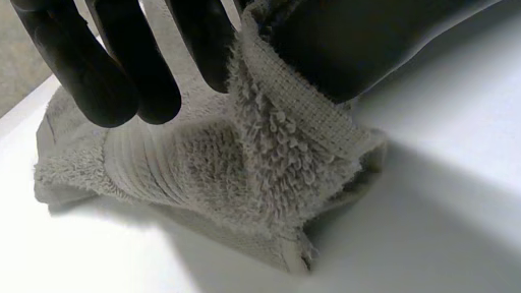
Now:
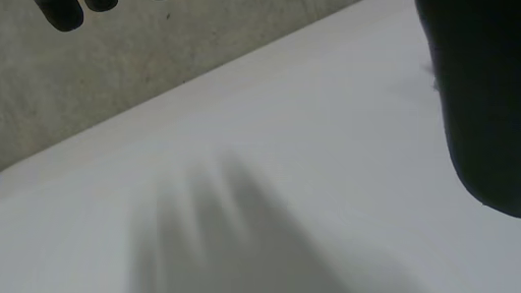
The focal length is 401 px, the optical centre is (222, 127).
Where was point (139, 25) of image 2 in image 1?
[16, 13]
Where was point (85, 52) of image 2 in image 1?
out of view
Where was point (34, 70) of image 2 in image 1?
out of view
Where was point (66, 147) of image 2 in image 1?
out of view
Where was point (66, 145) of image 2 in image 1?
out of view
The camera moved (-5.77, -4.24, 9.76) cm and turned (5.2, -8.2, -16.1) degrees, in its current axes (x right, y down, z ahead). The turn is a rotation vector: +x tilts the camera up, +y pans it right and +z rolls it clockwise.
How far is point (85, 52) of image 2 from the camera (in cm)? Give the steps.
In image 1: out of view, so can't triangulate
Depth by eye ≈ 57.5 cm
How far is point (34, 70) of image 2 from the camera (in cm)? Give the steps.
In image 1: out of view, so can't triangulate
Depth by eye ≈ 56.9 cm
